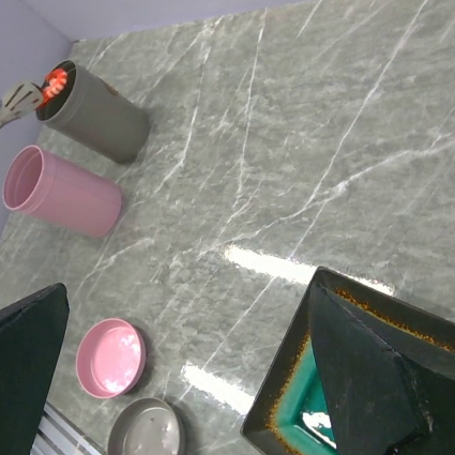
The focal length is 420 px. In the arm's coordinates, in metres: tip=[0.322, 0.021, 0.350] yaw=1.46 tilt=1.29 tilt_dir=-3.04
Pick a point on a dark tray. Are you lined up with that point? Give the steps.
Dark tray: at (286, 423)
Spot straight below the gripper: (402, 357)
Gap right in the picture ≈ -0.123 m
Gap up in the picture ≈ -0.063 m
Picture right, in the arm's axes = (cos(yaw), sin(yaw)) = (cos(1.46), sin(1.46)) = (0.111, 0.994)
Picture up, in the arm's axes = (-sin(yaw), cos(yaw)) = (-0.994, 0.111)
Move = gap right × picture right + gap up × picture up = -0.123 × (0.111, 0.994) + (-0.063) × (-0.994, 0.111) = (0.049, -0.129) m
Target = tip + move = (0.322, 0.021) + (0.049, -0.129) = (0.371, -0.108) m
Distance to move = √(0.049² + (-0.129)²) = 0.138 m
Lined up (within 0.02 m)? 0.138 ≥ 0.02, so no
